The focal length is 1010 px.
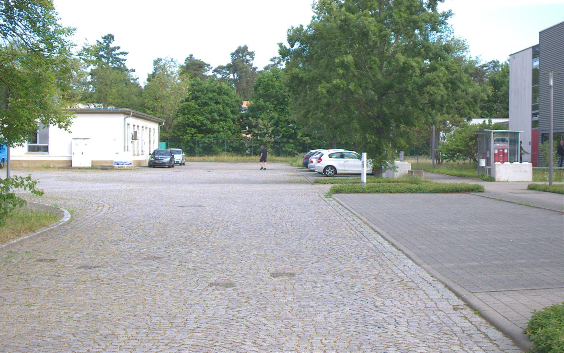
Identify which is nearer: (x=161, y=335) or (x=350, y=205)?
(x=161, y=335)

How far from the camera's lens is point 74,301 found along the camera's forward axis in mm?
10500

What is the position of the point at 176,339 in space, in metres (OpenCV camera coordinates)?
(-0.87, 1.37, 8.38)

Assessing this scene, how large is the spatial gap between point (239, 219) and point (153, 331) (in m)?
13.8

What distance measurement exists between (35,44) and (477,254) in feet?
26.1

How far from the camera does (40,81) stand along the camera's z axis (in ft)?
52.9

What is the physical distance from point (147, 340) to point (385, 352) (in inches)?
78.1

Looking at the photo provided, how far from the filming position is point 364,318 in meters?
9.64

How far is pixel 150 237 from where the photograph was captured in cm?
1777

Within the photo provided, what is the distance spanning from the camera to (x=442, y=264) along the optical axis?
14.0m

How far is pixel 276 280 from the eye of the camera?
12.2 m

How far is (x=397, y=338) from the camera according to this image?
867cm

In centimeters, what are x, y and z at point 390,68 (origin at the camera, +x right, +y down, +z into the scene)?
(491, -460, 4486)

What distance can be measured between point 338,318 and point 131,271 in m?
4.07

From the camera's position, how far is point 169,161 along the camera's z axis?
77.8 metres

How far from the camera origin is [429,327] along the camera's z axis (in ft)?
30.3

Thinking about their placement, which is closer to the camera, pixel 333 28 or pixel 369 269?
pixel 369 269

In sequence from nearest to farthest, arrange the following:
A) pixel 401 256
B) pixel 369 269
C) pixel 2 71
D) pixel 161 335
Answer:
pixel 161 335
pixel 369 269
pixel 401 256
pixel 2 71

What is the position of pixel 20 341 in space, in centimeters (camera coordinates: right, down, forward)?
(-214, 137, 830)

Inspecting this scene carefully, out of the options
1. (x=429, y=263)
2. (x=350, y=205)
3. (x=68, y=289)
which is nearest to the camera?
(x=68, y=289)

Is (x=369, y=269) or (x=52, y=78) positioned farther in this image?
(x=52, y=78)

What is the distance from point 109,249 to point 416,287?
6.01 meters

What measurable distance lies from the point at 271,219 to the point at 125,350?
14446 millimetres
